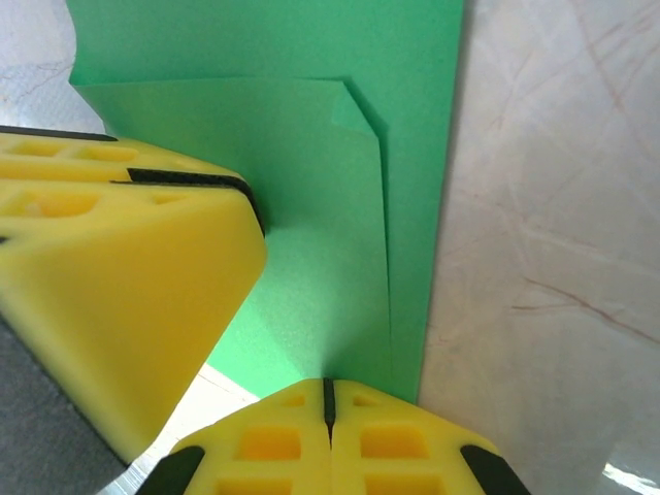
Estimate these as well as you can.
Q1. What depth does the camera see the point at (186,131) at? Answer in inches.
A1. I'd say 3 in.

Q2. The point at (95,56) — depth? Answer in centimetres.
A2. About 9 cm from the camera.

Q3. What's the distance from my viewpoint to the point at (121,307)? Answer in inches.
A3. The depth is 2 in.

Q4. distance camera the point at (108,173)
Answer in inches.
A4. It's roughly 3 in from the lens.

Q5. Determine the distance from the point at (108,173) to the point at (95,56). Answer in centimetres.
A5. Straight line: 4 cm.

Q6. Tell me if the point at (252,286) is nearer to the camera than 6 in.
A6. yes

